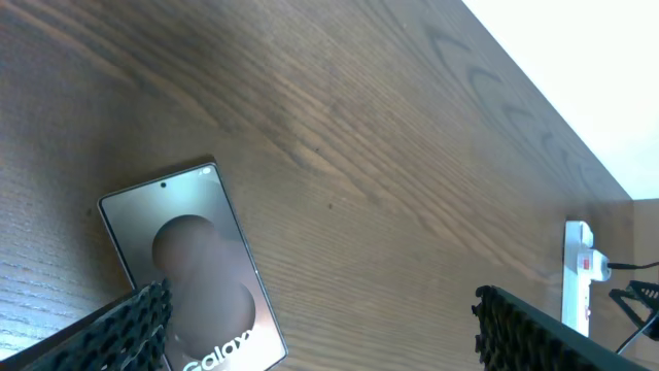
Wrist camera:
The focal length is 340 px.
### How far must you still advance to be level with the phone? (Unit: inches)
4.7 in

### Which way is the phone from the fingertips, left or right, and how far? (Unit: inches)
left 4.2 in

